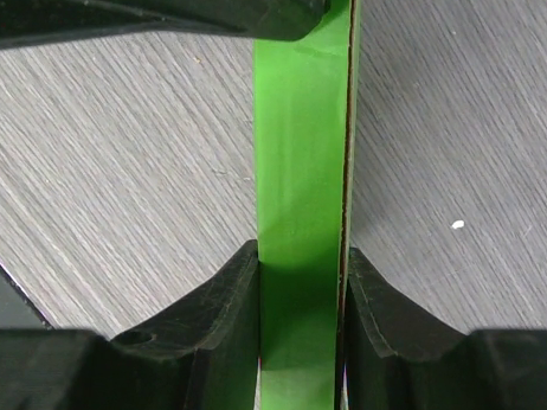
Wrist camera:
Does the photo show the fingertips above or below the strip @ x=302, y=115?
Below.

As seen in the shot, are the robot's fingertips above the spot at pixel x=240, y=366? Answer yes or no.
Yes.

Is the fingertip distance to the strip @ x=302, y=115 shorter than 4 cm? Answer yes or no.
No.

